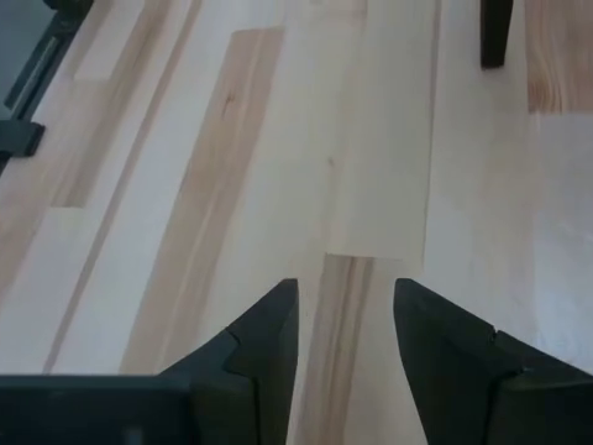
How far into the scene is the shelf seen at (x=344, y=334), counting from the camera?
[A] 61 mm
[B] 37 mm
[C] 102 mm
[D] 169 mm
D
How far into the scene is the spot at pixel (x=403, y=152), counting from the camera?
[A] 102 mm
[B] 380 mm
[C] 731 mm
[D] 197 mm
D
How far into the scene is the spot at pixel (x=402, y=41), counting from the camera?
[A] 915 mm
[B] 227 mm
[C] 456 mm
B
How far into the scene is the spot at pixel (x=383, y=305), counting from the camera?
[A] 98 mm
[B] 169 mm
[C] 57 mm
B
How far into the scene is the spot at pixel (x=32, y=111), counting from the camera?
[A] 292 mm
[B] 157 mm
A
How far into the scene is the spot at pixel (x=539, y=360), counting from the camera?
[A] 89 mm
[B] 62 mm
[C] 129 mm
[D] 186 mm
B
